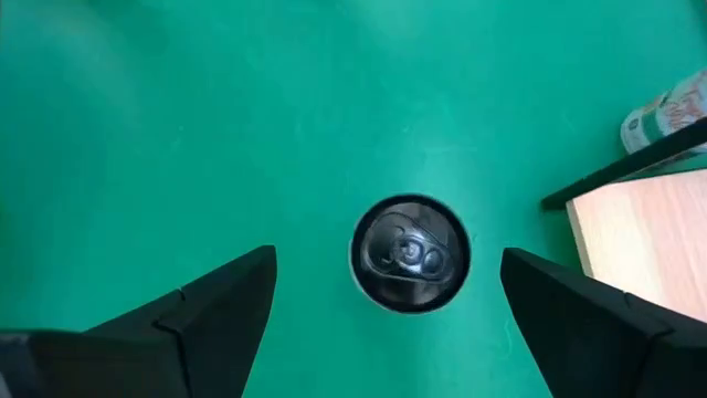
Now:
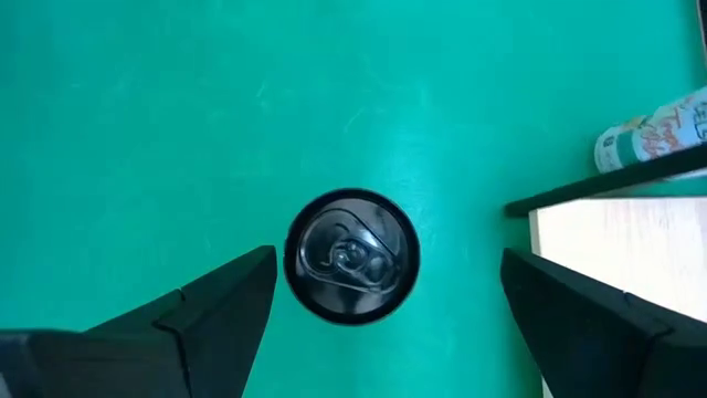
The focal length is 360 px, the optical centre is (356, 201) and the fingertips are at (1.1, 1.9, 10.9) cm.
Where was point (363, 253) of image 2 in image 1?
[419, 249]
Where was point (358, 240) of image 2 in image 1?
[414, 238]
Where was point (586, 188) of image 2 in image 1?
[616, 171]
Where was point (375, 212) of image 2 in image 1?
[425, 213]
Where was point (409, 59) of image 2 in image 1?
[426, 76]
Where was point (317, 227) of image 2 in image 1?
[377, 229]
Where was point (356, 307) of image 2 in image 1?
[416, 298]
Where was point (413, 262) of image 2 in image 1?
[465, 252]
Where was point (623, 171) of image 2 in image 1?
[648, 149]
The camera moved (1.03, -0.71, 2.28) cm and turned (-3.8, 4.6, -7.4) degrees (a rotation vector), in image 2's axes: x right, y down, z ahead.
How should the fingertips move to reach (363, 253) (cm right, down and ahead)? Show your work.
Same point in image 1: (419, 249)
Lens distortion: small
Corrected for the turn = (419, 249) rotated by (3.8, -4.6, 7.4) degrees = (384, 230)
Disparity in y = 230 − 253 = -23 px
Pixels from centre = 230 − 201 = 29 px
Depth = (focal length × move down − pixels from centre × move ahead) ÷ disparity = (360 × (-0.71) − 29 × 2.28) ÷ (-23) = (-255.6 − 66.12) ÷ (-23) = -321.72 ÷ (-23) = 14.0 cm
Right of the camera = (x − centre x) × depth ÷ focal length = (363 − 356) × 14.0 ÷ 360 = 0.3 cm
Down from the camera = (y − centre y) × depth ÷ focal length = (253 − 201) × 14.0 ÷ 360 = 2.0 cm
Offset = (right, down, depth) − fingertips = (0.3, 2.0, 14.0) − (1.1, 1.9, 10.9) = (-0.8, 0.1, 3.1) cm
Between the fingers? no
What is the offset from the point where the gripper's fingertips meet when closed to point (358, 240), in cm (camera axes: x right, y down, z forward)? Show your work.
Same point in image 1: (414, 238)
Lens distortion: small
Corrected for the turn = (414, 238) rotated by (3.8, -4.6, 7.4) degrees = (381, 219)
Disparity in x = 381 − 358 = 23 px
Pixels from centre = 381 − 356 = 25 px
Depth = (focal length × move right − pixels from centre × move ahead) ÷ disparity = (360 × 1.03 − 25 × 2.28) ÷ 23 = (370.8 − 57) ÷ 23 = 313.8 ÷ 23 = 13.6 cm
Right of the camera = (x − centre x) × depth ÷ focal length = (358 − 356) × 13.6 ÷ 360 = 0.1 cm
Down from the camera = (y − centre y) × depth ÷ focal length = (240 − 201) × 13.6 ÷ 360 = 1.5 cm
Offset = (right, down, depth) − fingertips = (0.1, 1.5, 13.6) − (1.1, 1.9, 10.9) = (-1.0, -0.4, 2.7) cm
Between the fingers? no
